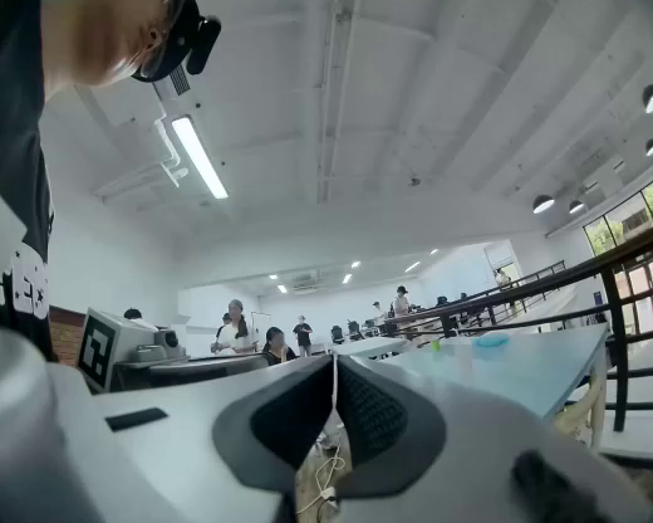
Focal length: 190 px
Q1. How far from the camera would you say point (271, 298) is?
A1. 5407 mm

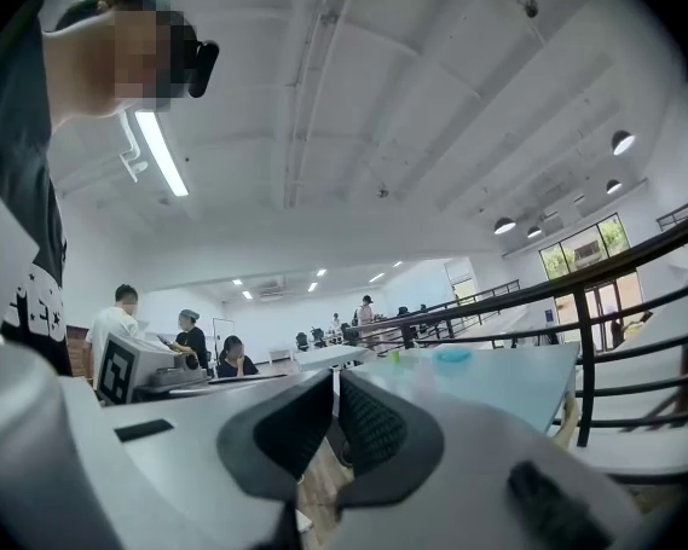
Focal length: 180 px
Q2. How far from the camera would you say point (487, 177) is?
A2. 3775 mm

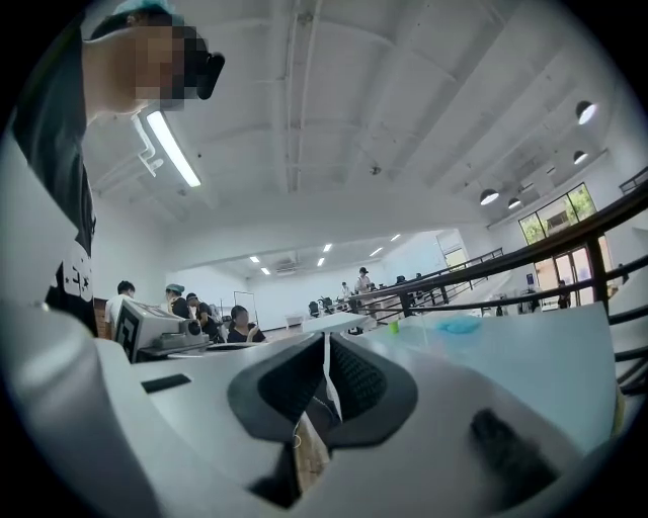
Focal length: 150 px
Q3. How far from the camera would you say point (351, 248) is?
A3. 5269 mm

